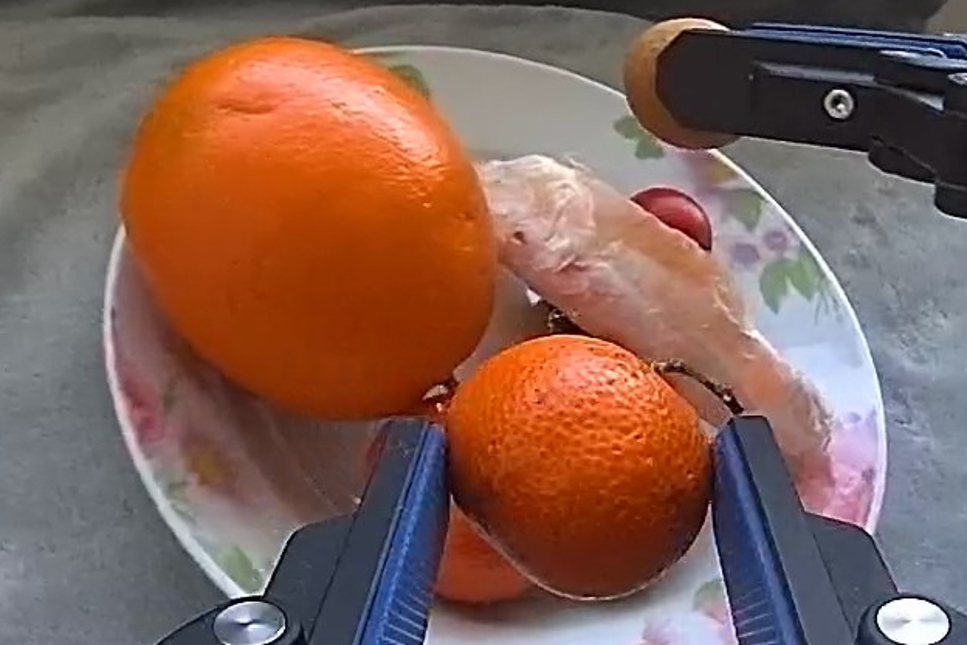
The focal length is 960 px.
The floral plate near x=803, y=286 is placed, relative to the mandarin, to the right in this shot.
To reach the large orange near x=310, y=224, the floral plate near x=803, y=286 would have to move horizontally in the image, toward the left.
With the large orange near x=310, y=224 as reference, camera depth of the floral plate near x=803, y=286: farther.
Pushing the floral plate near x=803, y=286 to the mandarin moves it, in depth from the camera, closer
